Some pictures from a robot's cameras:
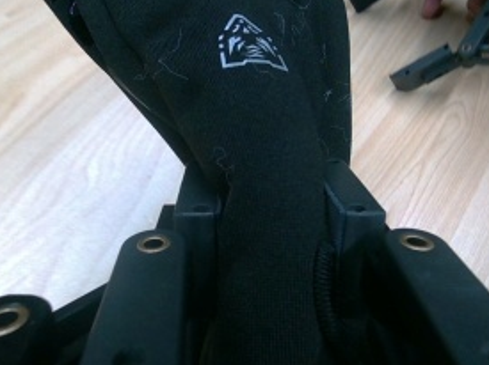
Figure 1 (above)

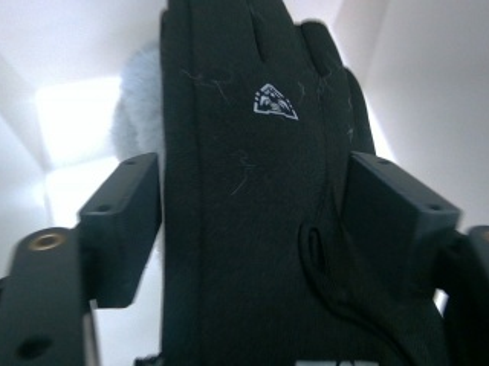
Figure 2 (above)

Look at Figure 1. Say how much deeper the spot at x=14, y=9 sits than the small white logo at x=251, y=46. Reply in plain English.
The camera's distance to the spot at x=14, y=9 is greater than its distance to the small white logo at x=251, y=46 by 0.190 meters.

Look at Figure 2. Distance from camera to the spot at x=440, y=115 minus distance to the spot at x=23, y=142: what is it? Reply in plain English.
The extra depth of the spot at x=440, y=115 over the spot at x=23, y=142 is 0.044 meters.

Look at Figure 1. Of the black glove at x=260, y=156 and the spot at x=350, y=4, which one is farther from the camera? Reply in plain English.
Comparing the black glove at x=260, y=156 and the spot at x=350, y=4, the more distant object is the spot at x=350, y=4.

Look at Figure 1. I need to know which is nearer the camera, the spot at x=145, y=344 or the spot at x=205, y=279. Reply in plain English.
Looking at the spot at x=145, y=344 and the spot at x=205, y=279, what sits nearer the lens is the spot at x=145, y=344.

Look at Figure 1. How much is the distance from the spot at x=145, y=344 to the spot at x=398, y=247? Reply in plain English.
A string stretched from the spot at x=145, y=344 to the spot at x=398, y=247 would measure 0.050 meters.

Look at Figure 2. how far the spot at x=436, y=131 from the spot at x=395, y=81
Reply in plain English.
A straight line from the spot at x=436, y=131 to the spot at x=395, y=81 would be 0.045 meters long.

